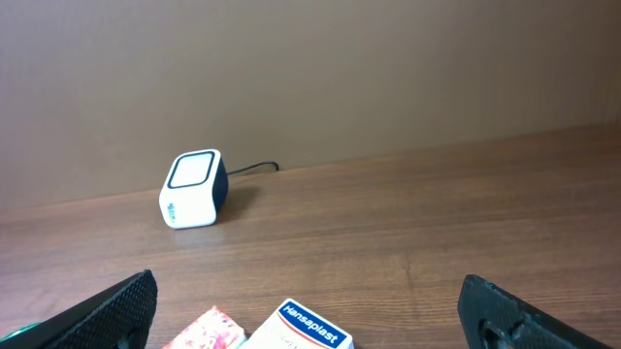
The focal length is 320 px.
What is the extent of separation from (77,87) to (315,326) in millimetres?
634

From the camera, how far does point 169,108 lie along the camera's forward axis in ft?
1.996

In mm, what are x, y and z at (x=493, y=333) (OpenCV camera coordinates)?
(47, 40, 79)

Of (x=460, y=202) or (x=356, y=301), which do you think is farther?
(x=460, y=202)

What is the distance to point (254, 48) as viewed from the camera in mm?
552

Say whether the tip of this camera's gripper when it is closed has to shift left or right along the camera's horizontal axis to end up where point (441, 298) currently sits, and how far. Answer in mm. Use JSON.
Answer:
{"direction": "right", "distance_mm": 130}

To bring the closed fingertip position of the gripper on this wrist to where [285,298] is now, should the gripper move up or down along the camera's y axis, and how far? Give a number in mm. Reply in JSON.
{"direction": "down", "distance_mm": 99}

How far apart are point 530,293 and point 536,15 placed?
0.456 m

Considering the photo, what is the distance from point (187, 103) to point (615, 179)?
0.684m

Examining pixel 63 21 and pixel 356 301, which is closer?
pixel 356 301

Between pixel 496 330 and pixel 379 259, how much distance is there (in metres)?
0.297

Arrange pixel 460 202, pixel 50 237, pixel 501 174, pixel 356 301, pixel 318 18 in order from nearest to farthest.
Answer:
pixel 356 301 < pixel 460 202 < pixel 501 174 < pixel 318 18 < pixel 50 237

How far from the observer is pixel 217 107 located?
60.3cm

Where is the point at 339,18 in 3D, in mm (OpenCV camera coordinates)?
(52, -258, 523)

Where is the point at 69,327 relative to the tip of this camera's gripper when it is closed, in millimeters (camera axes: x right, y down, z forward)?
(-47, -4, -33)

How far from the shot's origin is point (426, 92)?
0.569 m

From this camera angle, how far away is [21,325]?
1.237ft

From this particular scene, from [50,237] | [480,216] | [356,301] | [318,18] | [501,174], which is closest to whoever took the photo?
[356,301]

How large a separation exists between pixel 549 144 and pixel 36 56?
3.071 feet

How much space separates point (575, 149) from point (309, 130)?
0.450 meters

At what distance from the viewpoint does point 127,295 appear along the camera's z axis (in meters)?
0.080

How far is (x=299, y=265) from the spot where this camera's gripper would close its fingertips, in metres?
0.297

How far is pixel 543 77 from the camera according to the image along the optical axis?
0.545 m

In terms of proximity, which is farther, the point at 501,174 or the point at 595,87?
the point at 595,87

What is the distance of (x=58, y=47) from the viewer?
0.569 m

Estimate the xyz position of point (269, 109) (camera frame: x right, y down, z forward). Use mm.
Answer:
(-73, -122, 598)

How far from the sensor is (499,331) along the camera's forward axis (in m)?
0.076
